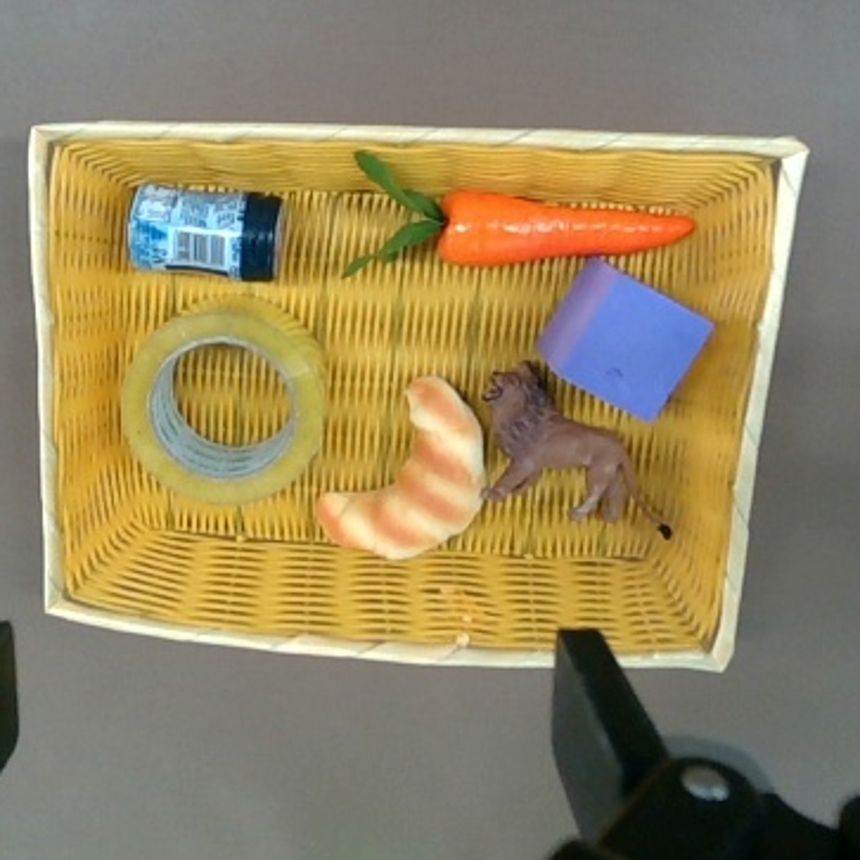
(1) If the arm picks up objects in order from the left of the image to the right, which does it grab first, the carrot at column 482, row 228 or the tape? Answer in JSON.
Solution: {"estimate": "the tape"}
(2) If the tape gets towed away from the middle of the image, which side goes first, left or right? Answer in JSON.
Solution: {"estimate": "left"}
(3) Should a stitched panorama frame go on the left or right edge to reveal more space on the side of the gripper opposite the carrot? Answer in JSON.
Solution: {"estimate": "left"}
